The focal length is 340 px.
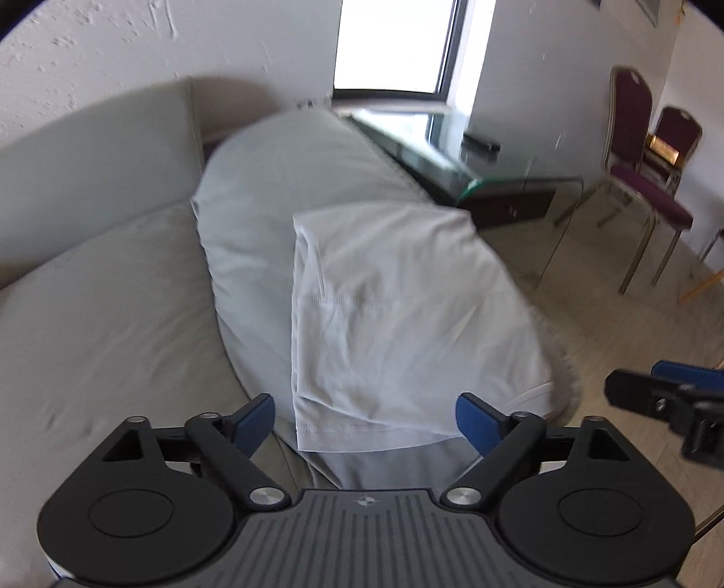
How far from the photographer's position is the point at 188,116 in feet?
1.74

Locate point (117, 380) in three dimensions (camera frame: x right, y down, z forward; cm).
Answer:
(-30.0, 7.5, 31.5)

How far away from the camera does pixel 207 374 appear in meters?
0.34

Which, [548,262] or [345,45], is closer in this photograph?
[345,45]

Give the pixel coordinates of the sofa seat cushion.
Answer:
(113, 316)

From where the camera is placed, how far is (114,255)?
1.500 ft

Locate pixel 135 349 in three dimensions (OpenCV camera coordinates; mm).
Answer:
(-292, 40, 348)

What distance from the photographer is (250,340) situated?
0.37 meters

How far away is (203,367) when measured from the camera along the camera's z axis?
34.9 cm

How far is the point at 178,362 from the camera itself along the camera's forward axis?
1.139ft

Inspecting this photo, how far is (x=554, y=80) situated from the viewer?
1.08 m

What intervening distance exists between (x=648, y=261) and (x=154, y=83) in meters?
2.25

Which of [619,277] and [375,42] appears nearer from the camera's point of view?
[375,42]

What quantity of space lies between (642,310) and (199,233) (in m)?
1.61

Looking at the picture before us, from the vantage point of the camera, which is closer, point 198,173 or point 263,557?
point 263,557

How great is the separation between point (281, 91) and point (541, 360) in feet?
2.67

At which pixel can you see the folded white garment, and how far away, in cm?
[398, 326], 27.1 cm

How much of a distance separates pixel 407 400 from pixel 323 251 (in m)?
0.15

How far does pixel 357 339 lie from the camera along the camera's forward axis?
0.895ft
